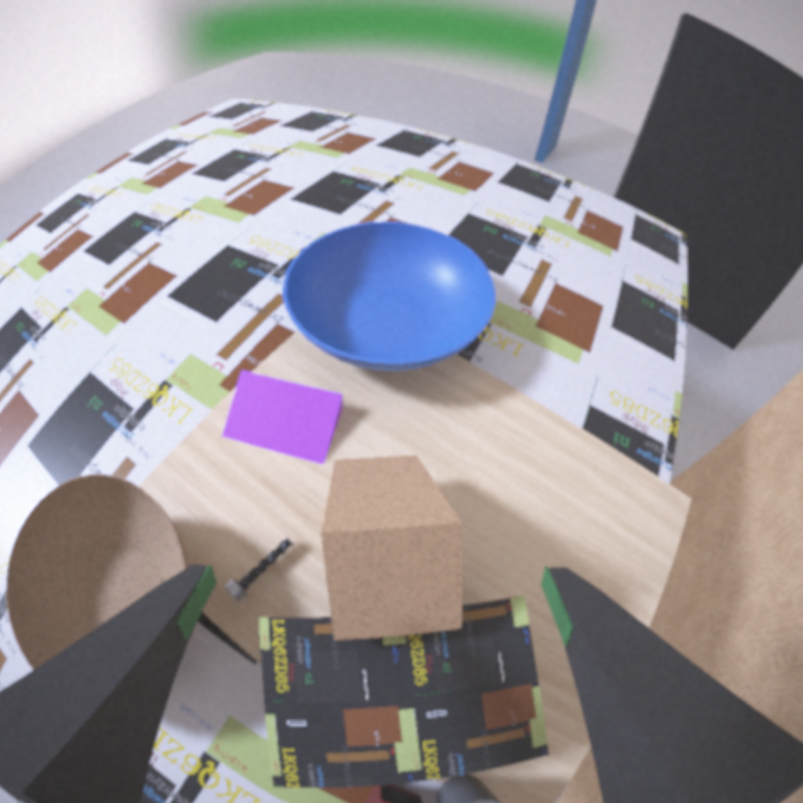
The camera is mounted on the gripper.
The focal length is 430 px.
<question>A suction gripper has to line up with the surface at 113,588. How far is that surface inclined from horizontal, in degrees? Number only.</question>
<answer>0</answer>
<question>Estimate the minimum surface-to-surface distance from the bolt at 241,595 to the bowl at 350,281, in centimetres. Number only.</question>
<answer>12.4</answer>
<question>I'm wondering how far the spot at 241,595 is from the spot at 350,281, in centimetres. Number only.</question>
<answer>27.9</answer>
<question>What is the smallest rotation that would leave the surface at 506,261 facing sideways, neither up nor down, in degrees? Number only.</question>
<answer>90</answer>
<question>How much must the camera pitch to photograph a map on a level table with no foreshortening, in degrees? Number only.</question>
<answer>33</answer>
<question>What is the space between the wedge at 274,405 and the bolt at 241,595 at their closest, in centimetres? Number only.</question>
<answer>5.8</answer>
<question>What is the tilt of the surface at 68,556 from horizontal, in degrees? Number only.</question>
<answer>40</answer>
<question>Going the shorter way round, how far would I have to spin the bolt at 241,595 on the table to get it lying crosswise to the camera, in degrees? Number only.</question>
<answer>48</answer>
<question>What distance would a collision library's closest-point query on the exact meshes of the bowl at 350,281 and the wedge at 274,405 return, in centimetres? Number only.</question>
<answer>2.2</answer>
